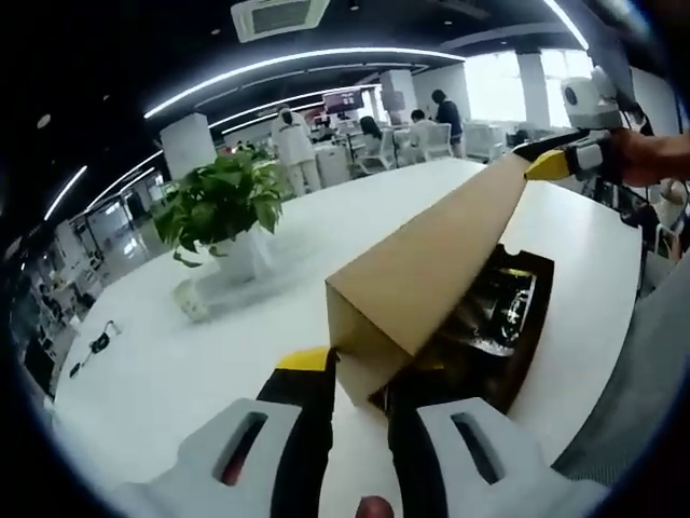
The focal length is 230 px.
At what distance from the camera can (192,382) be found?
275 millimetres

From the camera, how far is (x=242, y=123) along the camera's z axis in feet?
16.48

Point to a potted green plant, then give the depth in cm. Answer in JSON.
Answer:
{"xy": [221, 205], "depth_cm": 39.9}

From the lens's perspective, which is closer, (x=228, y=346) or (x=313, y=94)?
(x=228, y=346)

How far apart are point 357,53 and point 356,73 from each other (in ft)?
4.40

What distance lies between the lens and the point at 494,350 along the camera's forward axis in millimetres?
188

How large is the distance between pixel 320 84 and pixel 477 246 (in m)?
6.83

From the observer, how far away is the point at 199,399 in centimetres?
24.7

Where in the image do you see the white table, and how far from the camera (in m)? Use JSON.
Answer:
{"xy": [216, 345], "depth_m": 0.350}

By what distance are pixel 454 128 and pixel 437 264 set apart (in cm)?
381.0

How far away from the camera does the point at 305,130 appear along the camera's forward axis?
2.45 m

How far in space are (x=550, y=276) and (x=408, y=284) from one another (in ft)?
1.04

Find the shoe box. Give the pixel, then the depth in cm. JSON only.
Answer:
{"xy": [515, 343], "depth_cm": 18.4}

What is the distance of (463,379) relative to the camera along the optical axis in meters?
0.20

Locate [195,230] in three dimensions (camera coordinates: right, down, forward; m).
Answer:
(-0.329, -0.042, 0.390)

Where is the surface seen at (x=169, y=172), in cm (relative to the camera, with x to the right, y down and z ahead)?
(-416.9, -176.5, 366.5)

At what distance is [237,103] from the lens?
14.407 feet

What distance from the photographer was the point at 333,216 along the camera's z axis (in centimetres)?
75.6

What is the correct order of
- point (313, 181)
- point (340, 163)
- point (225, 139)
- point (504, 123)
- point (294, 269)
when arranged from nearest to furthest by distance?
point (294, 269) → point (313, 181) → point (340, 163) → point (504, 123) → point (225, 139)

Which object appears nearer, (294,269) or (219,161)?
(219,161)
